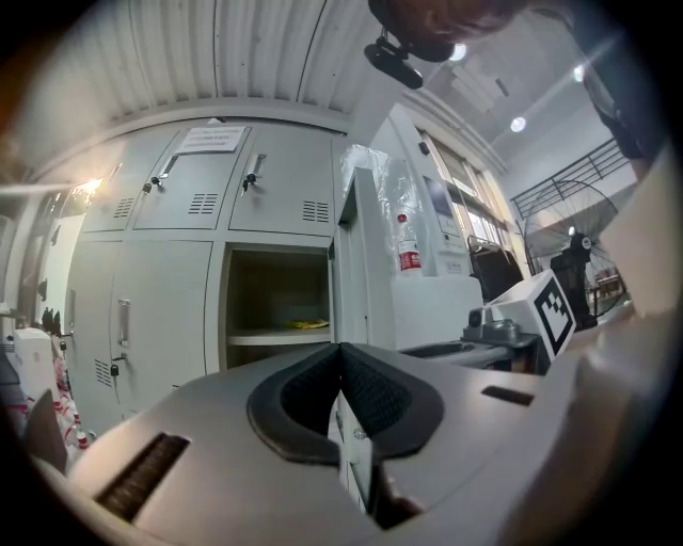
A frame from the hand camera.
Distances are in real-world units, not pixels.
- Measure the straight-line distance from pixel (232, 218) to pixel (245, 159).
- The straight-line distance between pixel (232, 218) and pixel (245, 159) is 0.206m.
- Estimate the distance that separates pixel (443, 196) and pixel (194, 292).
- A straight line from pixel (443, 196) to pixel (194, 292) would be 2.034m long.
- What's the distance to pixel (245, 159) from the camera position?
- Pixel (245, 159) is at a depth of 0.376m.
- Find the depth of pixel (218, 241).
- The camera is separated from pixel (218, 241) by 0.306m.
